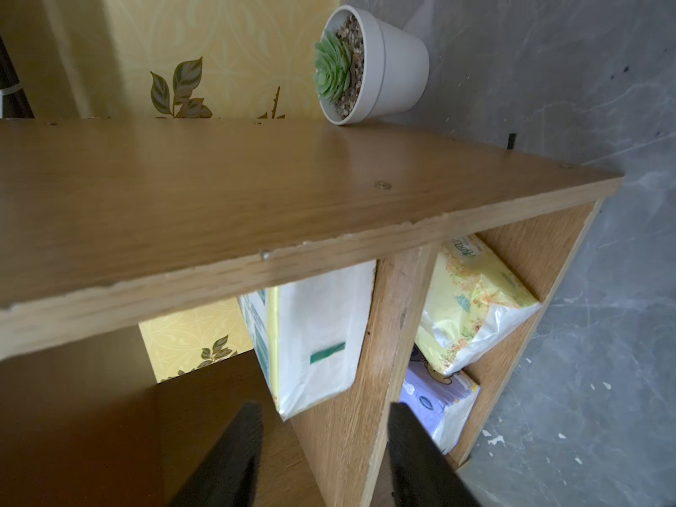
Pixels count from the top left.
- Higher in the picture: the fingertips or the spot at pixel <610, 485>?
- the fingertips
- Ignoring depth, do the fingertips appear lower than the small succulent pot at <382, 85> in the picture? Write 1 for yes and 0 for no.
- 1
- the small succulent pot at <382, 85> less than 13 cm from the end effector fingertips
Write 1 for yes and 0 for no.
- 0
